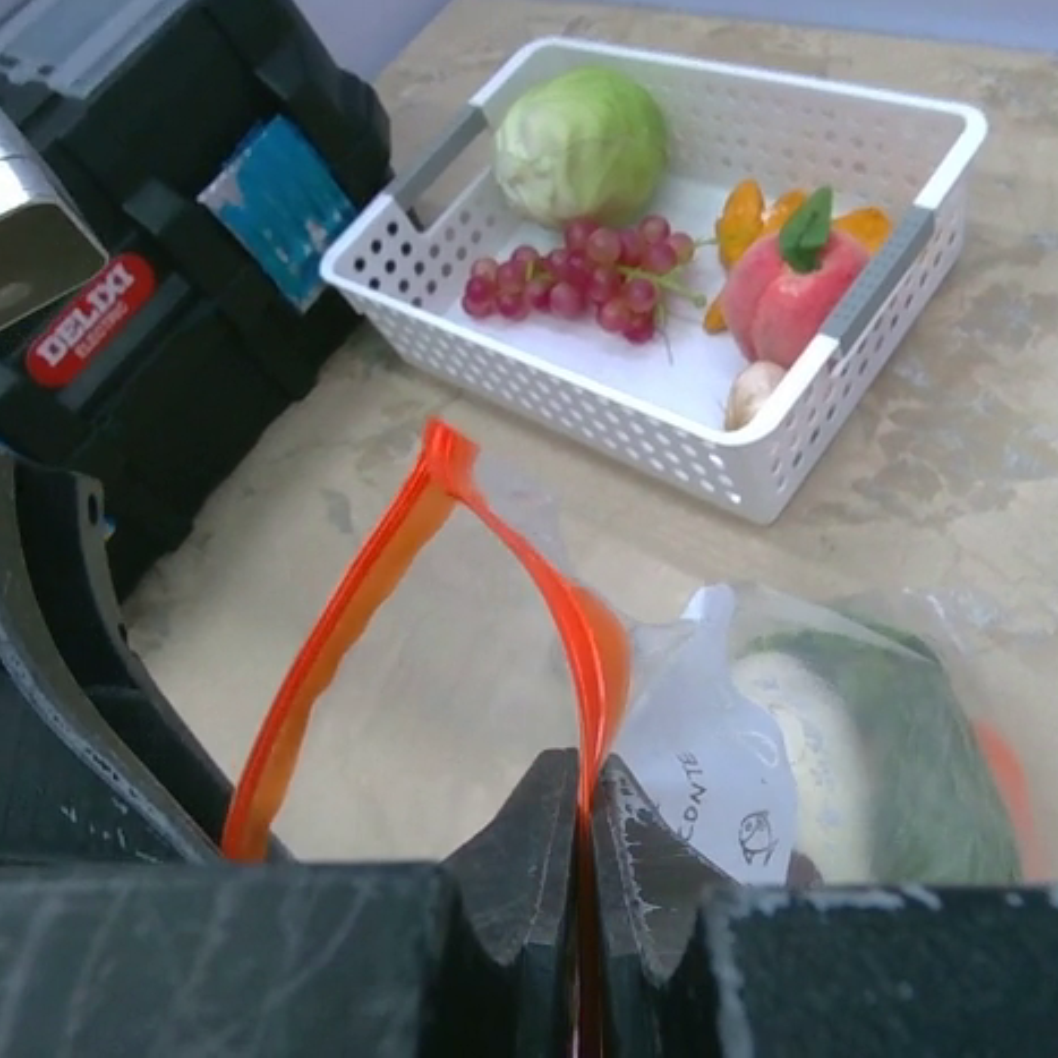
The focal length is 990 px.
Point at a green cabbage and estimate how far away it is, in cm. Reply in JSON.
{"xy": [583, 130], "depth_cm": 52.0}
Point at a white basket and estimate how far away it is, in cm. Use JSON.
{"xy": [789, 130], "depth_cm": 52.1}
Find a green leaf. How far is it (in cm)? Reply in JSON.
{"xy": [809, 225], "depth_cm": 44.8}
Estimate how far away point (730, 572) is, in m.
0.46
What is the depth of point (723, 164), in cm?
57.2
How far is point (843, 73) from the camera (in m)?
0.62
